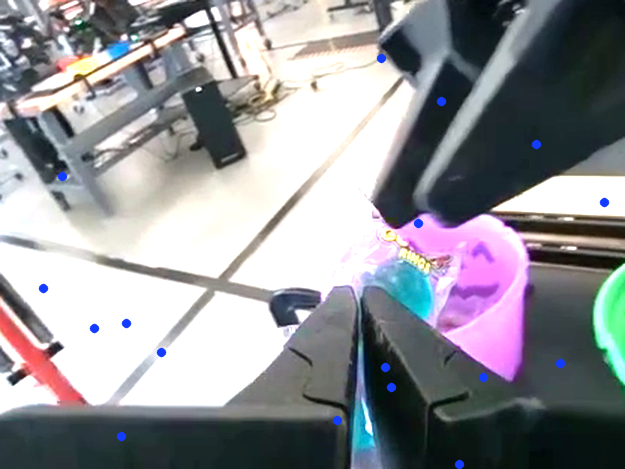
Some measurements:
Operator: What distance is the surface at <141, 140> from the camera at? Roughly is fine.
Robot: It's 3.6 m away.
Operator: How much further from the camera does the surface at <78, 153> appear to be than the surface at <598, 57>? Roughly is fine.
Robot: Roughly 3.1 m.
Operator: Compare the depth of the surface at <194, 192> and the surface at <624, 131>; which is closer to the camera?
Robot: The surface at <624, 131> is closer.
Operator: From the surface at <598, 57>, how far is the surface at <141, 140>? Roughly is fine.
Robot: Best guess: 3.8 m.
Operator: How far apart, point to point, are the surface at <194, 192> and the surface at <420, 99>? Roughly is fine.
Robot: Looks like 3.2 m.
